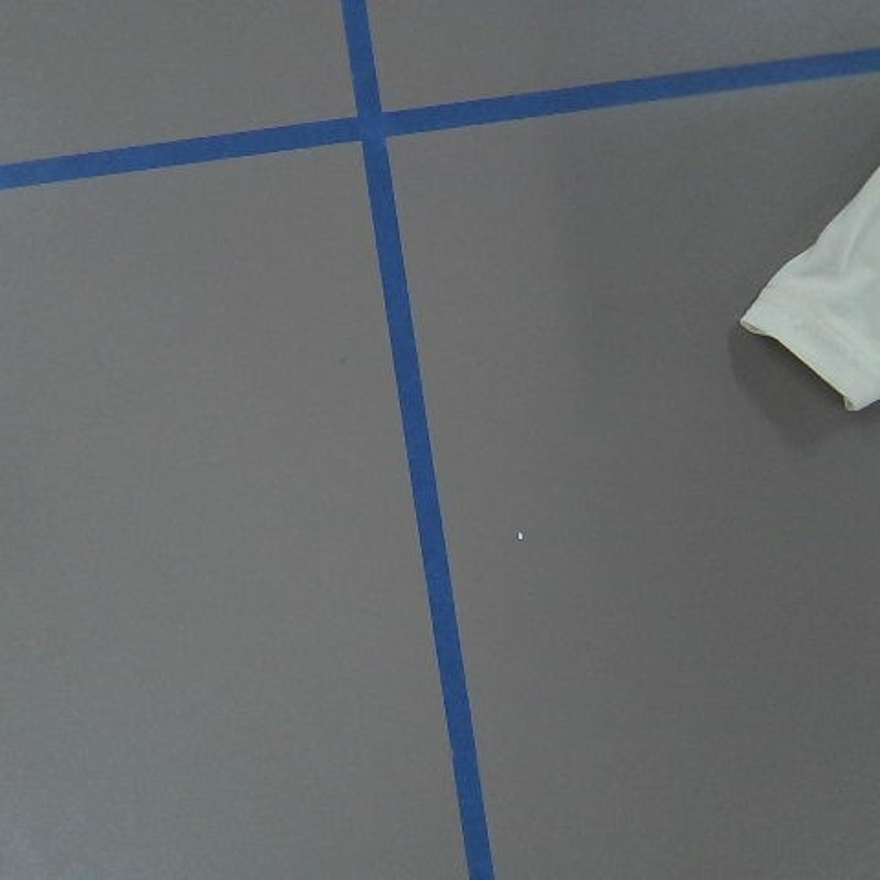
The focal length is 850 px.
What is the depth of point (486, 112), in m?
0.349
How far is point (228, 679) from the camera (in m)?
0.345
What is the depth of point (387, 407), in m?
0.347
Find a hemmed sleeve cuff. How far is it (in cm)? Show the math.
Pixel: (824, 349)
Endpoints: (756, 302), (879, 398)
Apparent size = √((879 - 756)² + (398 - 302)²) = 156 px
Physical size ≈ 6.0 cm
Distance from the camera = focal length × physical size / apparent size = 850 × 6.0 / 156 = 32.7 cm
